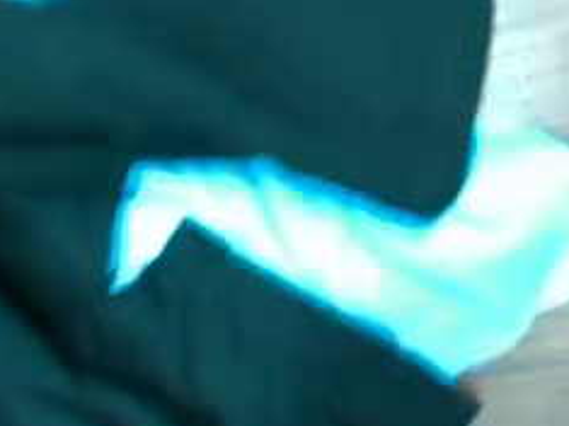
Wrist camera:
What's the depth of the point at (473, 325) in this frame in millimetres? Answer in JSON. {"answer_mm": 332}
Range to the point at (424, 78) in millimetres? Answer in JSON. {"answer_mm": 335}
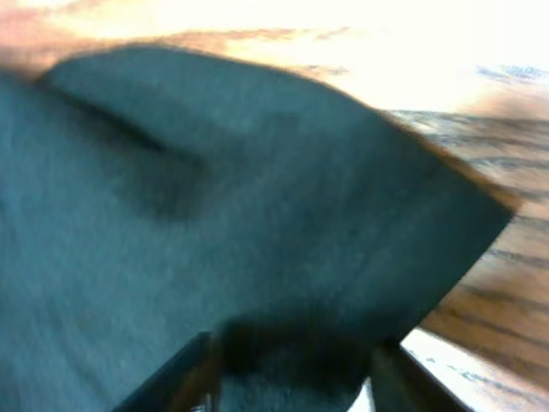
What's the depth of the point at (455, 271) in this frame in millimetres? Answer in JSON. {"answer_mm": 98}
Range to the point at (122, 320) in millimetres? Answer in JSON. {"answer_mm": 141}
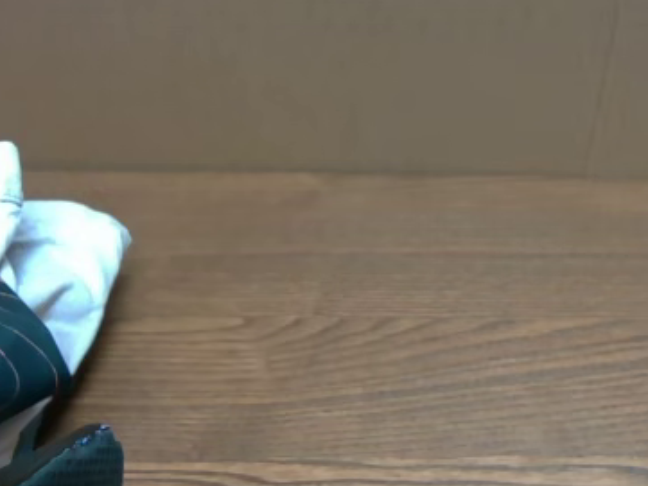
What's the depth of the point at (183, 69) in this frame in millimetres? Answer in JSON. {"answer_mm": 590}
Range to the point at (388, 336) in millimetres? Answer in JSON. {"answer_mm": 383}
